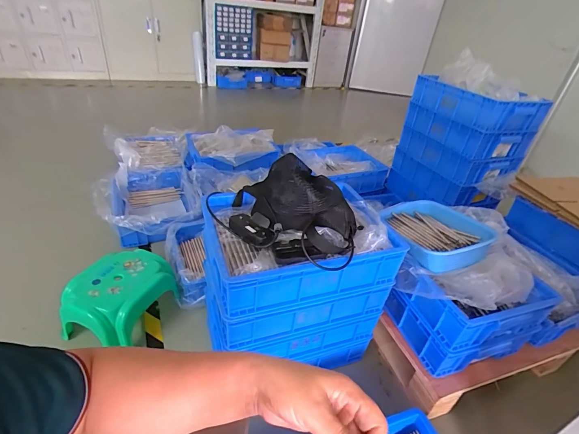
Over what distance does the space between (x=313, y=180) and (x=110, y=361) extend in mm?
576

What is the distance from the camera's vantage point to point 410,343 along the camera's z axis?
831 millimetres

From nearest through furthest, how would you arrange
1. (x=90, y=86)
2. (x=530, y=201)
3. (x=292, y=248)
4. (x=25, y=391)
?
1. (x=25, y=391)
2. (x=292, y=248)
3. (x=530, y=201)
4. (x=90, y=86)

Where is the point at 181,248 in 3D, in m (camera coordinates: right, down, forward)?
(-0.356, 0.104, 1.064)

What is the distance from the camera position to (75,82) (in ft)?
7.17

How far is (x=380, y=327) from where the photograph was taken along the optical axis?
3.145ft

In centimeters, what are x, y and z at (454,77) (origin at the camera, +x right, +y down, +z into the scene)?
(58.8, -49.6, 115.0)

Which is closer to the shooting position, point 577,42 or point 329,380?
point 329,380

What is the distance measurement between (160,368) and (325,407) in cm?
17.0

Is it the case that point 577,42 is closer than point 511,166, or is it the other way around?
point 511,166

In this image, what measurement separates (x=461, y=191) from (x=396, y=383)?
0.75m

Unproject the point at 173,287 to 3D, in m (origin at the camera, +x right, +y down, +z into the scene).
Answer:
(-0.329, 0.200, 0.912)

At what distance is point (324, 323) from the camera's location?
0.75 m

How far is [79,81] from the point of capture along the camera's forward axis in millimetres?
2180

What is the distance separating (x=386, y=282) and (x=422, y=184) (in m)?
0.74

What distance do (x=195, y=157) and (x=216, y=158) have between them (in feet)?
0.31

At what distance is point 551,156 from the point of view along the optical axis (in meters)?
1.92

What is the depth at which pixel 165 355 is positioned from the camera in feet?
1.12

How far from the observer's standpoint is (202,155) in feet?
4.48

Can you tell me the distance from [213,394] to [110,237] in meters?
1.44

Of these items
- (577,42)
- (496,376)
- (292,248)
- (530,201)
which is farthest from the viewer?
(577,42)

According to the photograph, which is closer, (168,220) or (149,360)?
(149,360)

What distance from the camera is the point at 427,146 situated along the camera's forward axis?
4.273 ft
